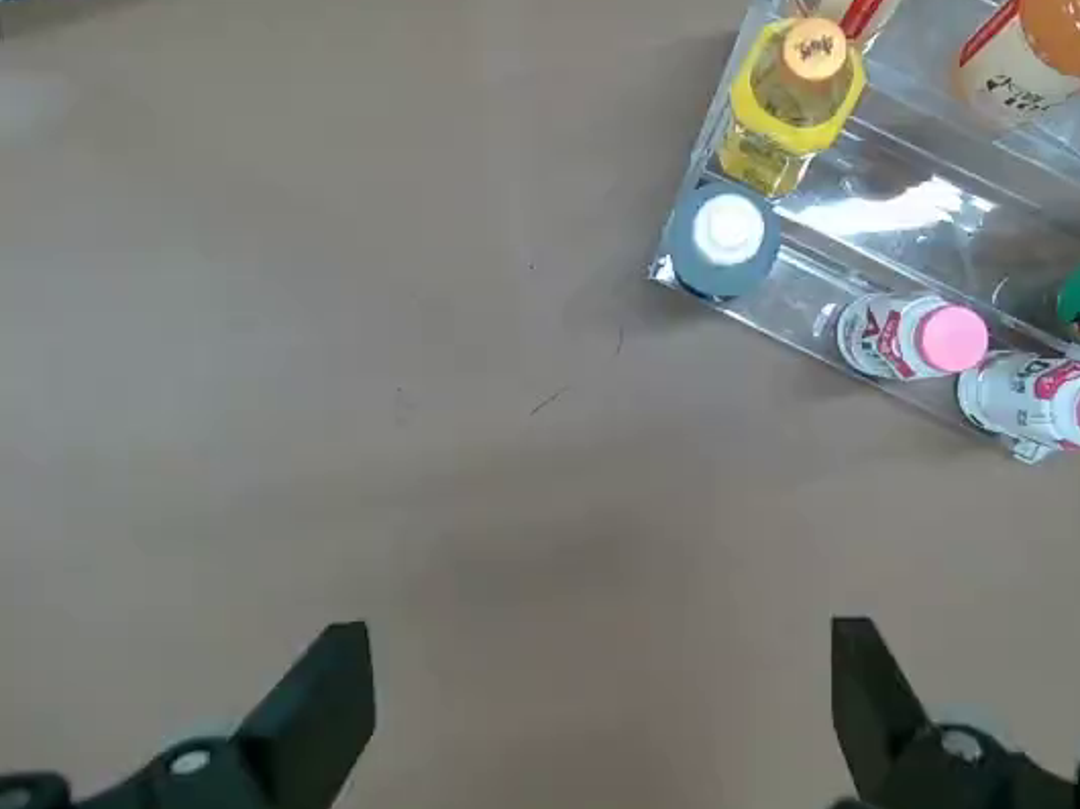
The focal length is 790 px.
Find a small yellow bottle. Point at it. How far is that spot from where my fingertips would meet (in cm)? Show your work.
Where the fingertips would meet: at (609, 624), depth ~ 15.6 cm
Small yellow bottle: at (801, 80), depth ~ 35.2 cm
Ahead = object depth - fingertip depth = 35.2 - 15.6 = 19.6 cm
Right of the fingertips ~ 7.5 cm
Down from the fingertips ~ -17.4 cm
Distance = sqrt(ahead**2 + right**2 + down**2) = sqrt(19.6**2 + 7.5**2 + (-17.4)**2) = 27.3 cm
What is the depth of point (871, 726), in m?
0.11
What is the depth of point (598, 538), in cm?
67.3
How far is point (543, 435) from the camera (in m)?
0.67
